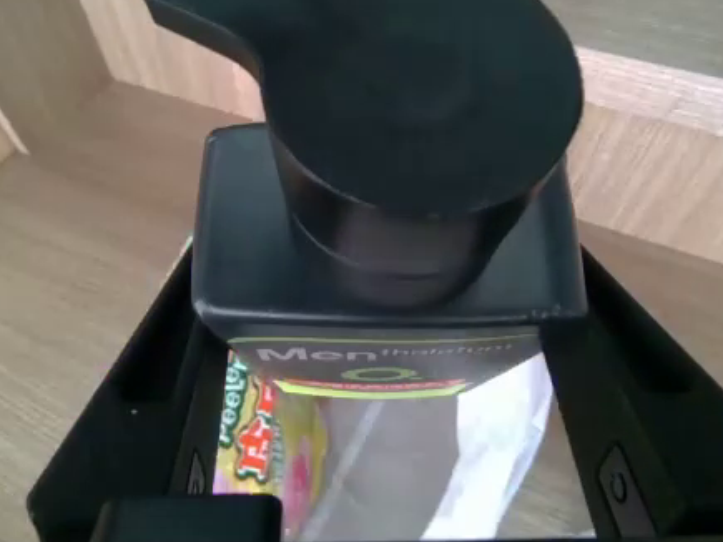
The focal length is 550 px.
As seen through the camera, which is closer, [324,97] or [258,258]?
[324,97]

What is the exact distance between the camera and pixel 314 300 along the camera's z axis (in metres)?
0.09

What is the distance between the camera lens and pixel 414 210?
58 millimetres

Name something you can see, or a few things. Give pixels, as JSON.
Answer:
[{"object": "bag", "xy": [499, 446]}]

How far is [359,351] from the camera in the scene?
0.10 metres

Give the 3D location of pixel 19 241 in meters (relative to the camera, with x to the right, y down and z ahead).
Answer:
(-0.313, -0.026, 0.474)

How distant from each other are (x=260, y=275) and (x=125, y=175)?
0.49m

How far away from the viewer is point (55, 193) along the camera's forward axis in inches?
19.93

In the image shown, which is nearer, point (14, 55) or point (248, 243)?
point (248, 243)

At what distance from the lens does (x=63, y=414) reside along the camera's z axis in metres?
0.39

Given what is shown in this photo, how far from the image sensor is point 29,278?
0.45 meters

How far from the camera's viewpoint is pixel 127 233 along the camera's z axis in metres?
0.48

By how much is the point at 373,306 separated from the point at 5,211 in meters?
0.53

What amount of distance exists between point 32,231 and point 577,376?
516 millimetres

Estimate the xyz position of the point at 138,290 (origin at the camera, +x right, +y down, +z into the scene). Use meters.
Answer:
(-0.189, 0.016, 0.449)

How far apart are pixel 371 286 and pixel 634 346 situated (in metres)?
0.05

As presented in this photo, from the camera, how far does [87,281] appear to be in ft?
1.49

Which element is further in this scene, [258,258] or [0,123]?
[0,123]
